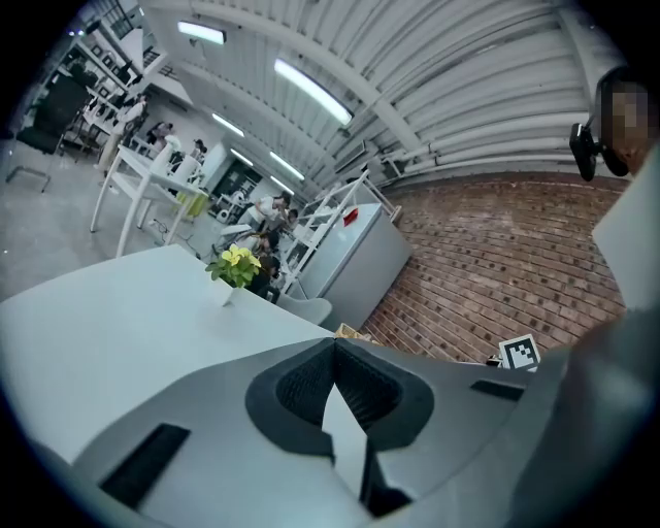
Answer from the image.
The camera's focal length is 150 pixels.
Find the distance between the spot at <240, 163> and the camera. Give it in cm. The depth is 359.5 centimetres.
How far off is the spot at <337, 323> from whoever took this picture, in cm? Looks like 115.2 centimetres.
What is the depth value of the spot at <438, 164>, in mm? 1318 millimetres.
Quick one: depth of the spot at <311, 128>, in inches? 98.5 inches from the camera.
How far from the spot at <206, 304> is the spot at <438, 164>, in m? Straight line: 2.099 metres.
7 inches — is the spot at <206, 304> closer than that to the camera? no
